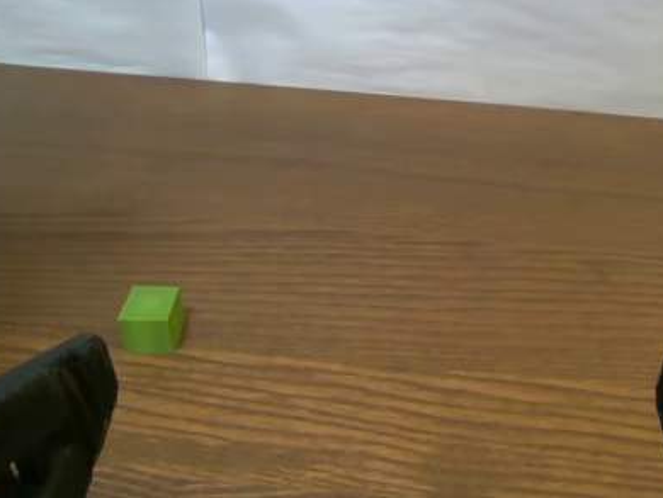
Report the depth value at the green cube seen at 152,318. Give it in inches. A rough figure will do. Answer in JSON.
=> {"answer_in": 12}
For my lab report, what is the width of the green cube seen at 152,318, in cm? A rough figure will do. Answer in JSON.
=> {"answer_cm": 3}
